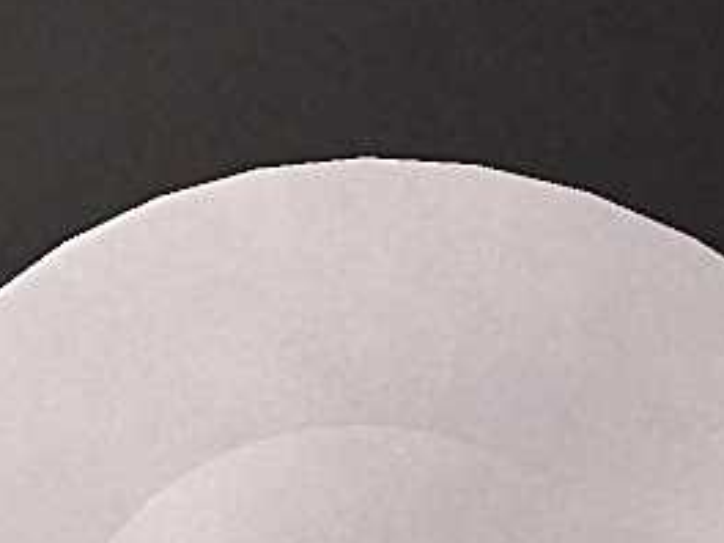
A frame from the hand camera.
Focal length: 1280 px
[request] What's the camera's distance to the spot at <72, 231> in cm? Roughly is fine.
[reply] 22
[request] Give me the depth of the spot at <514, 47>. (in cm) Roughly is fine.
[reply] 22
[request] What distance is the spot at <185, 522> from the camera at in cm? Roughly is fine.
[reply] 21
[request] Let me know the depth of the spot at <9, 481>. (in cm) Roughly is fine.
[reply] 21
